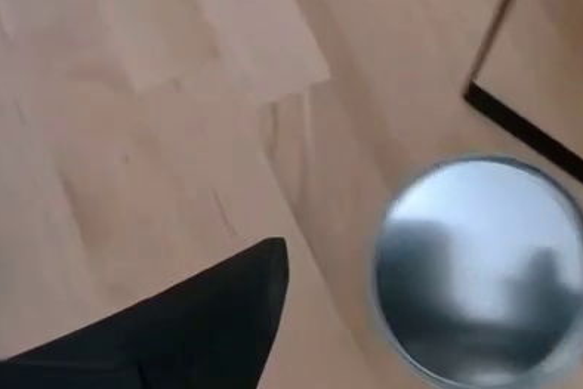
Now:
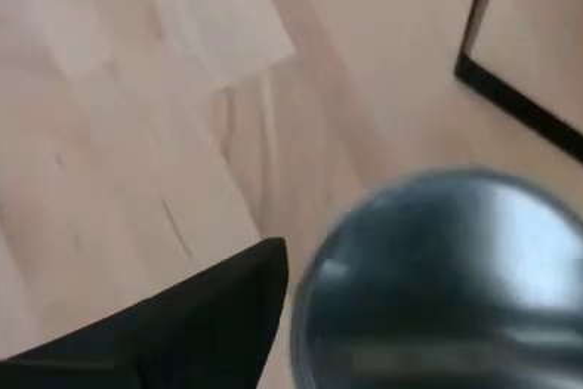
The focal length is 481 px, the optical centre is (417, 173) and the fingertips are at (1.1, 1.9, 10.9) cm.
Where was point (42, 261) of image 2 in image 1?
[105, 239]
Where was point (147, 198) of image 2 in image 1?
[200, 191]
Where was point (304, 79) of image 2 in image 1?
[337, 98]
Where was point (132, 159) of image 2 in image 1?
[189, 157]
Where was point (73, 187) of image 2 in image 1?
[136, 179]
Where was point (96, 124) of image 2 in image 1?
[160, 129]
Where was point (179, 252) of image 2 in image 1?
[225, 233]
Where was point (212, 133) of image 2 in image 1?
[259, 139]
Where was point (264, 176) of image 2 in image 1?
[301, 175]
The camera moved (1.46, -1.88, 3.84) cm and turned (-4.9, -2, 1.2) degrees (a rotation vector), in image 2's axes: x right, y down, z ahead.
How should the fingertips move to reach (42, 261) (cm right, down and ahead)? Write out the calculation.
In image 1: (105, 239)
Lens distortion: small
Corrected for the turn = (105, 239) rotated by (4.9, 2, -1.2) degrees = (132, 203)
Disparity in x = 132 - 42 = 90 px
Pixels from centre = 132 - 417 = -285 px
Depth = (focal length * move right - pixels from centre * move ahead) / disparity = (481 * 1.46 - (-285) * 3.84) / 90 = (702.26 - (-1094.4)) / 90 = 1796.66 / 90 = 20.0 cm
Right of the camera: about -15.8 cm
Down from the camera: about 3.7 cm
Offset = (right, down, depth) - fingertips = (-15.8, 3.7, 20.0) - (1.1, 1.9, 10.9) = (-16.9, 1.8, 9.1) cm
If I closed now, would that point be between the fingertips? no
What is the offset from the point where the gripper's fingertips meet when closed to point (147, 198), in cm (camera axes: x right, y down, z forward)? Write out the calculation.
In image 1: (200, 191)
Lens distortion: small
Corrected for the turn = (200, 191) rotated by (4.9, 2, -1.2) degrees = (220, 154)
Disparity in x = 220 - 147 = 73 px
Pixels from centre = 220 - 417 = -197 px
Depth = (focal length * move right - pixels from centre * move ahead) / disparity = (481 * 1.46 - (-197) * 3.84) / 73 = (702.26 - (-756.48)) / 73 = 1458.74 / 73 = 20.0 cm
Right of the camera = (x - centre x) * depth / focal length = (147 - 417) * 20.0 / 481 = -11.2 cm
Down from the camera = (y - centre y) * depth / focal length = (198 - 173) * 20.0 / 481 = 1.0 cm
Offset = (right, down, depth) - fingertips = (-11.2, 1.0, 20.0) - (1.1, 1.9, 10.9) = (-12.3, -0.9, 9.1) cm
If I closed now, would that point be between the fingertips? no
